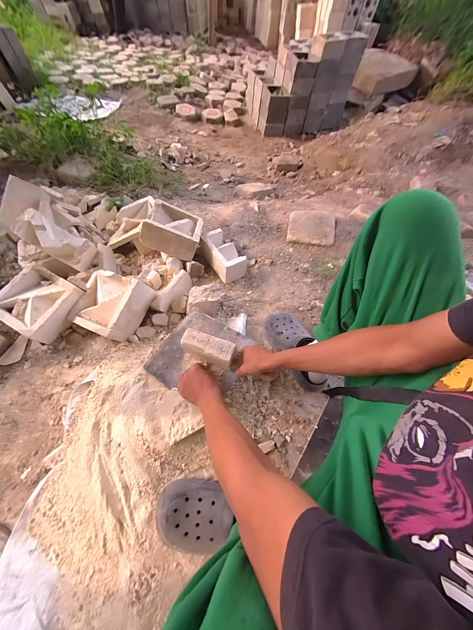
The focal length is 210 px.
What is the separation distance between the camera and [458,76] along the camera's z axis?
133.7 centimetres

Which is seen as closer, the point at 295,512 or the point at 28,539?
the point at 295,512

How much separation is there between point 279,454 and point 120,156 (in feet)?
6.125

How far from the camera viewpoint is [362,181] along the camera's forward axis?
123.5cm

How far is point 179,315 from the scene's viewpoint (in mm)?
751

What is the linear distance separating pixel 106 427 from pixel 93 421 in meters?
0.039

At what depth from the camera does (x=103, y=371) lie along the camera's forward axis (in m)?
0.623

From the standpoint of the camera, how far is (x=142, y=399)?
560 millimetres

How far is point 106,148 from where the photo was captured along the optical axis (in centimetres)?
111.6

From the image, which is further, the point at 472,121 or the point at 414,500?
the point at 472,121

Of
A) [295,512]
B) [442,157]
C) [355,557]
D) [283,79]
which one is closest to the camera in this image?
[355,557]

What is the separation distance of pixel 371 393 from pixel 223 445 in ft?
0.874

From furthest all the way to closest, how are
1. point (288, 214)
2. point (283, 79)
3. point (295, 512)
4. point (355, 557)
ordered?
1. point (283, 79)
2. point (288, 214)
3. point (295, 512)
4. point (355, 557)

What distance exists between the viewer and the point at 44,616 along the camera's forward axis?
40.8 cm

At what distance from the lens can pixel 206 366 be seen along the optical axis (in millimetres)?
600

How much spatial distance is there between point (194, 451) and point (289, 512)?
409 mm

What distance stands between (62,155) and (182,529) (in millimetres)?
1651

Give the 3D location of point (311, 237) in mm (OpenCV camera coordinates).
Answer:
(319, -334, 913)

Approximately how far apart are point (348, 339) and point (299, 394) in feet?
1.086

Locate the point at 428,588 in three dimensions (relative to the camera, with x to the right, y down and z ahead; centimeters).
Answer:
(11.3, 16.1, 12.8)

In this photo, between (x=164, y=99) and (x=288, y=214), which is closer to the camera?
(x=288, y=214)

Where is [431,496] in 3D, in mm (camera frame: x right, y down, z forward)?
(182, 170, 203)

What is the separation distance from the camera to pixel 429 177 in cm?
119.5
